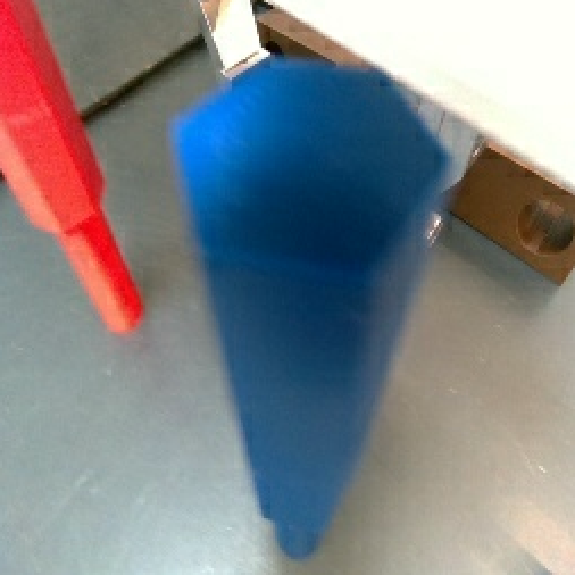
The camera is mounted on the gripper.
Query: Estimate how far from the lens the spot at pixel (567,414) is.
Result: 0.121 m.
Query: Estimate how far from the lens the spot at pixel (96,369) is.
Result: 0.133 m.
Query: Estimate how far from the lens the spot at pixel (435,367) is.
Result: 0.131 m.
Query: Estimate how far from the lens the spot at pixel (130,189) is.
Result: 0.181 m.
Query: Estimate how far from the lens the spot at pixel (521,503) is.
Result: 0.108 m.
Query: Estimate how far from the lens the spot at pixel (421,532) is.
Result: 0.105 m.
